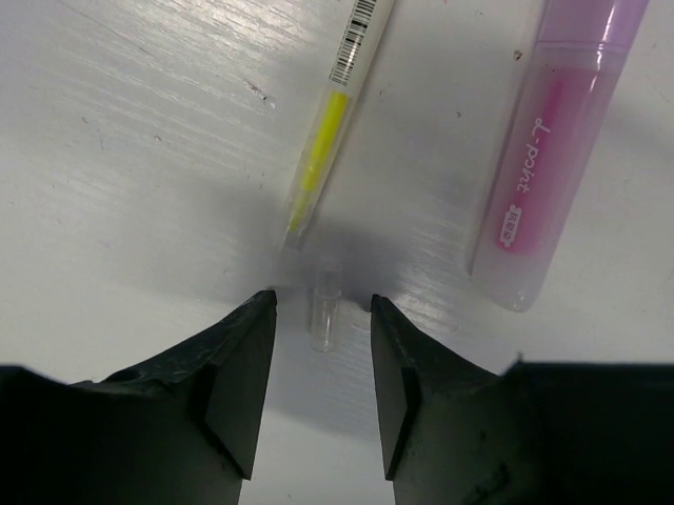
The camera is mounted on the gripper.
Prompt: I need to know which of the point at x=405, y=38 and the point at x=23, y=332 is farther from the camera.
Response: the point at x=23, y=332

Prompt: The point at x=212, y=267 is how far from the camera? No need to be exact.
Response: 15 cm

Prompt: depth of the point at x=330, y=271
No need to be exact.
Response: 15 cm

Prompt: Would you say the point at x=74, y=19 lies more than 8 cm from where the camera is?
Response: yep

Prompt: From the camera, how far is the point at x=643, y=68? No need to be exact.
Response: 12 cm

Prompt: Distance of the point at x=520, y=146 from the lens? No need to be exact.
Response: 12 cm

